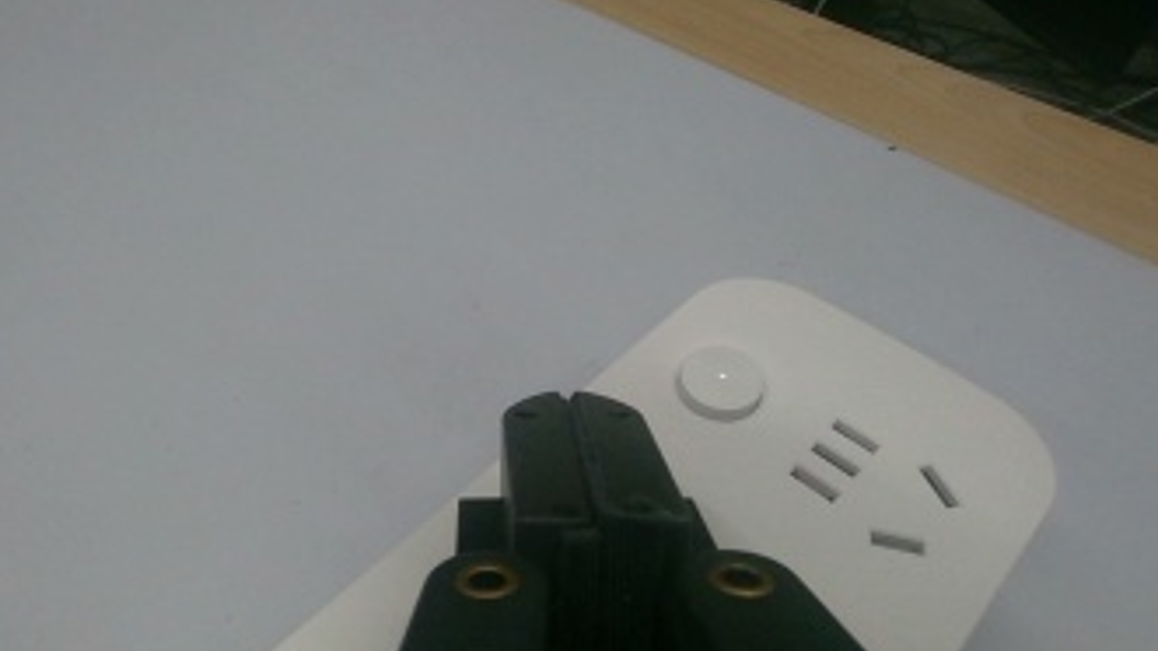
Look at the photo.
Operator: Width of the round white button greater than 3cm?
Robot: No.
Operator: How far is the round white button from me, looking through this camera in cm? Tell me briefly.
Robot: Close to 13cm.
